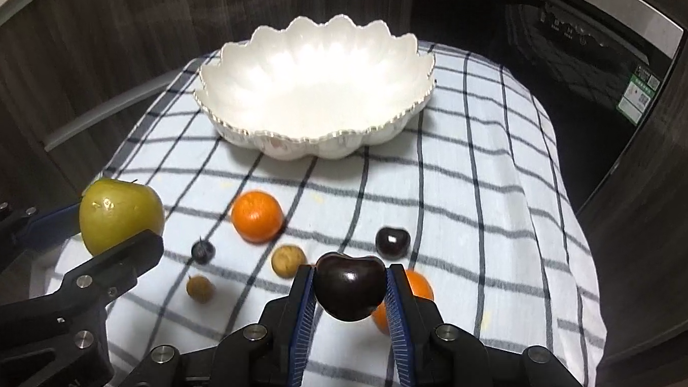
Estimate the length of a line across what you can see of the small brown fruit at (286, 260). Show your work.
Actual size ≈ 2.9 cm
Endpoints: (274, 273), (300, 247)
Size in pixels = √((300 − 274)² + (273 − 247)²) = 37 px
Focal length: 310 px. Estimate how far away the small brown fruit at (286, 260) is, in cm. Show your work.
Depth = focal length × actual size / size in pixels = 310 × 2.9 / 37 = 24.3 cm
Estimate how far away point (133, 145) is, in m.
0.348
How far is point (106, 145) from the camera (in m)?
0.585
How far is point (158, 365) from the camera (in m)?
0.060
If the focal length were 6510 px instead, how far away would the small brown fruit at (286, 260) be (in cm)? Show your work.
Depth = focal length × actual size / size in pixels = 6510 × 2.9 / 37 = 510.2 cm
